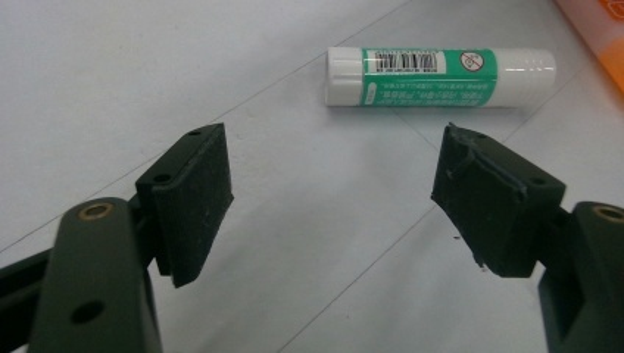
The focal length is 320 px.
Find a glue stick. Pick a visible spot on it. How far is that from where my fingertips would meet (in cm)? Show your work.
Where the fingertips would meet: at (326, 162), depth ≈ 10.8 cm
Glue stick: at (377, 77), depth ≈ 13.2 cm
Ahead = object depth - fingertip depth = 13.2 - 10.8 = 2.4 cm
Right of the fingertips ≈ 2.2 cm
Down from the fingertips ≈ -3.7 cm
Distance = sqrt(ahead^2 + right^2 + down^2) = sqrt(2.4^2 + 2.2^2 + (-3.7)^2) = 4.9 cm
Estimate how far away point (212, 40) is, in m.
0.167
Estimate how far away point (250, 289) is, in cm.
11.8
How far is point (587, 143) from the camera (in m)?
0.147
